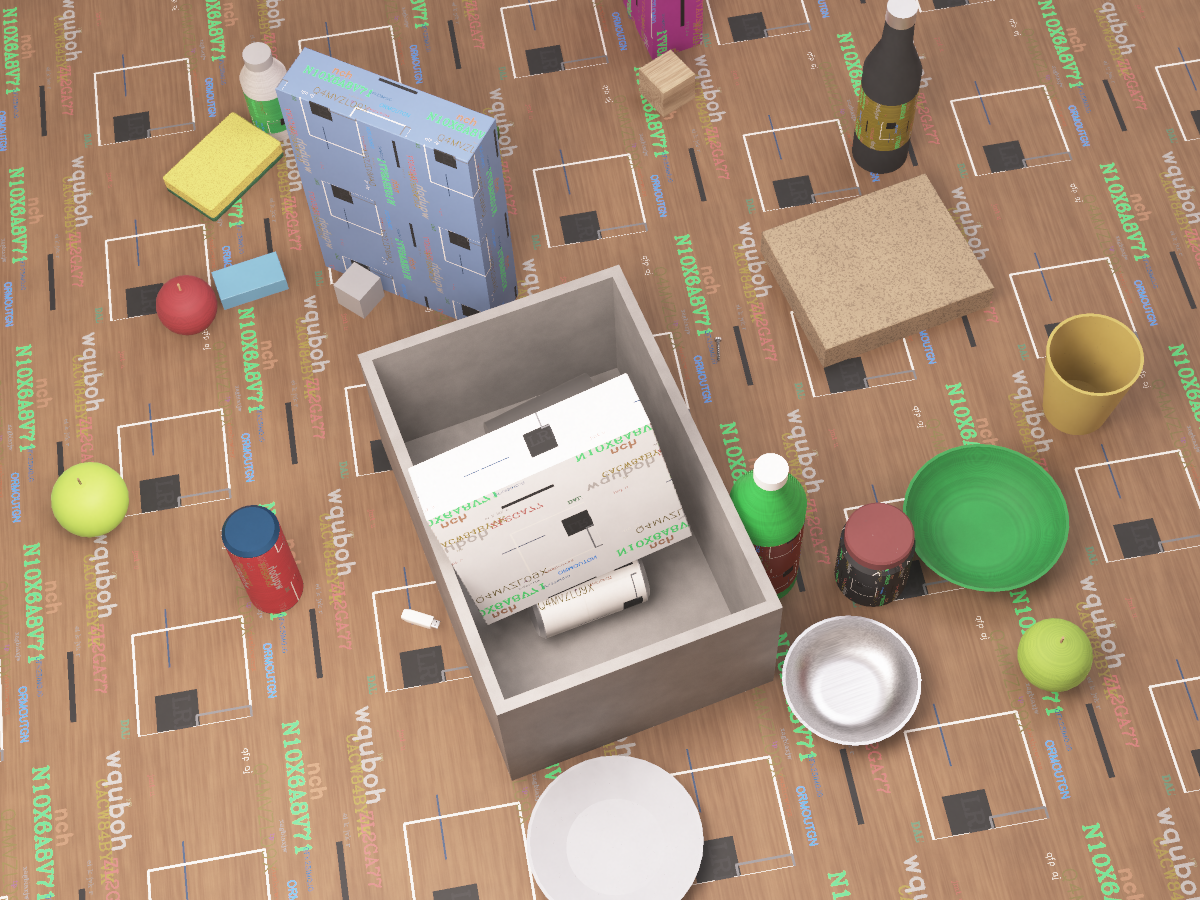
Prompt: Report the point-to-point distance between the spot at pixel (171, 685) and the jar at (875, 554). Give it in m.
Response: approximately 0.7 metres

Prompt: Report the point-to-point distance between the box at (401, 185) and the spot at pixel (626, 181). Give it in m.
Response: approximately 0.3 metres

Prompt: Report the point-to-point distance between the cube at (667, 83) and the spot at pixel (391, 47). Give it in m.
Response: approximately 0.3 metres

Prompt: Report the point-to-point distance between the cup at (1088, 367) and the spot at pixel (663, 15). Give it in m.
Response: approximately 0.6 metres

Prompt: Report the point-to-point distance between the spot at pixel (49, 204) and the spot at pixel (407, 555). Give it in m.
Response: approximately 0.6 metres

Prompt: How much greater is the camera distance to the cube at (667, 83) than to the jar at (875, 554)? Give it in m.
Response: approximately 0.3 metres

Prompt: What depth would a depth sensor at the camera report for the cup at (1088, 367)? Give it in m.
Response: approximately 1.9 metres

